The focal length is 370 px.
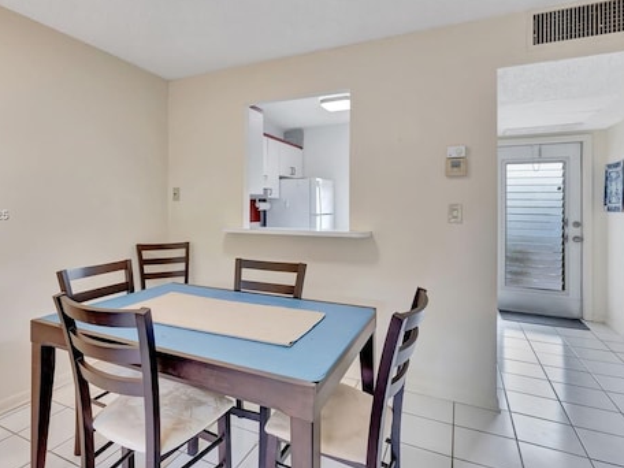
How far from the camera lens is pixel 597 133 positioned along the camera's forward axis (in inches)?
171

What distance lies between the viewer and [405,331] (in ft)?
4.01

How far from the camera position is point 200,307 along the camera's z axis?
177 cm

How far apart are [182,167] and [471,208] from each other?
236 centimetres

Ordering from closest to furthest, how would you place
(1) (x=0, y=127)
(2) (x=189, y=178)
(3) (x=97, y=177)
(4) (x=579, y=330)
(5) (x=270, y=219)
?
1. (1) (x=0, y=127)
2. (3) (x=97, y=177)
3. (2) (x=189, y=178)
4. (4) (x=579, y=330)
5. (5) (x=270, y=219)

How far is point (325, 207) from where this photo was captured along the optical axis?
4.91 m

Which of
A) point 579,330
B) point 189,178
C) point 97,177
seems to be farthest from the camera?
point 579,330

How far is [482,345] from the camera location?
252 centimetres

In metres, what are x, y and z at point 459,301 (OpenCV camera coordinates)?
(0.92, 0.43, 2.55)

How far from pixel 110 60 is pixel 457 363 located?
3.30 meters

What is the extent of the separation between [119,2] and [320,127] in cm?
348

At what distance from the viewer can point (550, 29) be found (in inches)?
89.7

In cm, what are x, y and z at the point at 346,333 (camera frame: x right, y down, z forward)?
(13, 38, 151)

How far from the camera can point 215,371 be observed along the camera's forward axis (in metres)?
1.19

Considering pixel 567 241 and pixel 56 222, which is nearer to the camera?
pixel 56 222

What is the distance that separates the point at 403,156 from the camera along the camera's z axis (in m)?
2.61

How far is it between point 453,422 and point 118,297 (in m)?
2.03

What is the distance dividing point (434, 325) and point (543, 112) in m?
2.22

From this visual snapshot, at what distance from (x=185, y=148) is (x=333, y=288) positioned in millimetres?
1803

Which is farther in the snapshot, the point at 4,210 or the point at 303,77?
the point at 303,77

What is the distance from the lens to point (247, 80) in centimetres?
298

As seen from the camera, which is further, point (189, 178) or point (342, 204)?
point (342, 204)

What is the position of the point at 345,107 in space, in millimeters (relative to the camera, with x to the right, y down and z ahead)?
(339, -1370, 4027)
